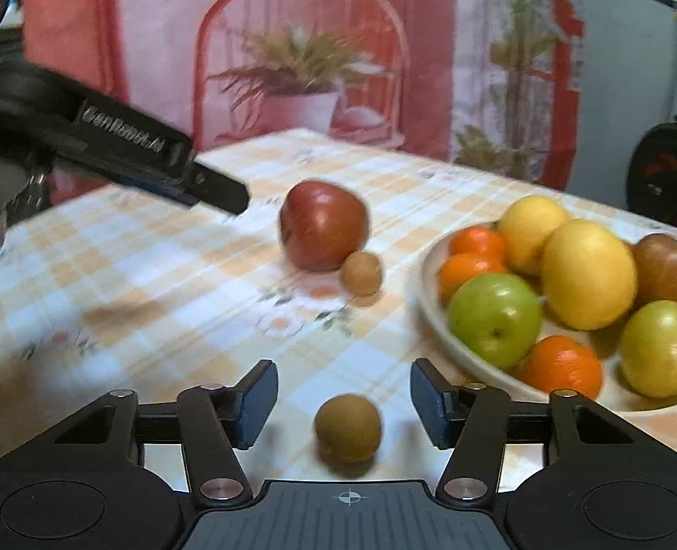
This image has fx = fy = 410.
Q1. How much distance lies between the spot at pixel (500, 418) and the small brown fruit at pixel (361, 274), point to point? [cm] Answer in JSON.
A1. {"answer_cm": 16.9}

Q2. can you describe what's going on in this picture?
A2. a robot gripper is reaching over a table with a pale checked, flowery cloth, and another dark robot part pokes in from the left. there's a pale dish full of fruit on the right, with a few more round items loose on the cloth. behind the table is a reddish backdrop with potted greenery.

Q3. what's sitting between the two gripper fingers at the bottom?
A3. it's a small, round brown thing that looks like a fruit or a nut.

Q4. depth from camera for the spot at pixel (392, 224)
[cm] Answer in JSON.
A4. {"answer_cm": 35.0}

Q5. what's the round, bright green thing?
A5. looks like a green apple

